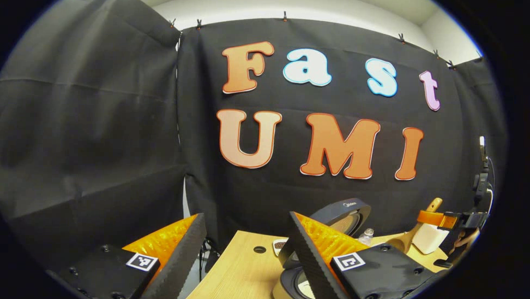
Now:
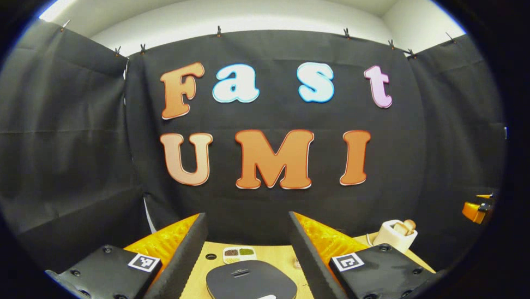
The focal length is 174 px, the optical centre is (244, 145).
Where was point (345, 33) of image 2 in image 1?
[400, 37]
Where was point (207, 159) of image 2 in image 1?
[272, 139]
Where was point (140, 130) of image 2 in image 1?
[191, 105]
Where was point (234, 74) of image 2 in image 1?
[305, 57]
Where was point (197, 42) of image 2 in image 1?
[262, 23]
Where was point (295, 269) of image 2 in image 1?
hidden
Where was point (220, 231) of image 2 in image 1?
[269, 221]
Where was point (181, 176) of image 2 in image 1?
[236, 157]
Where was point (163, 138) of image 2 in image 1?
[221, 113]
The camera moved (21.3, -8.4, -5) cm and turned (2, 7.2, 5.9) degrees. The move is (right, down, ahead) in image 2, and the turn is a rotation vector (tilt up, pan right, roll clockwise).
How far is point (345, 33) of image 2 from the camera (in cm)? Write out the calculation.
Match in image 1: (400, 37)
Lens distortion: too large to triangulate
Depth by eye ≈ 73.0 cm
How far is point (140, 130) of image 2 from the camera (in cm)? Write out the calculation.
Match in image 1: (191, 105)
Lens distortion: too large to triangulate
Depth by eye ≈ 92.7 cm
